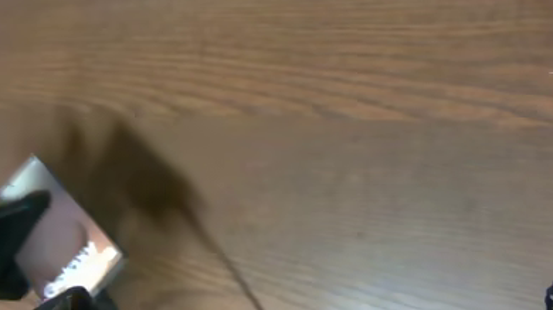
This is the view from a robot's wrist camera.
Camera distance of the spot at (x=64, y=247)? Answer: Around 17.1 inches.
how far between the spot at (x=64, y=247) and point (x=170, y=43) Answer: They're about 9.9 inches apart.
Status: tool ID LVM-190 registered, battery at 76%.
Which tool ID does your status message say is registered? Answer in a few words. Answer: LVM-190
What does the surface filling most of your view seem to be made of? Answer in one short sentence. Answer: It seems to be made of brown wood with visible grain.
Say the depth of point (x=135, y=43). Answer: Roughly 22.5 inches from the viewpoint.
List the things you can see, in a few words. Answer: Wooden surface, pale shiny rectangular object, dark gripper parts, shadow
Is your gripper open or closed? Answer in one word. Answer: Open
Which is closer to the camera if you compare point (x=246, y=278) and point (x=170, y=43)? Answer: Looks like point (x=246, y=278).
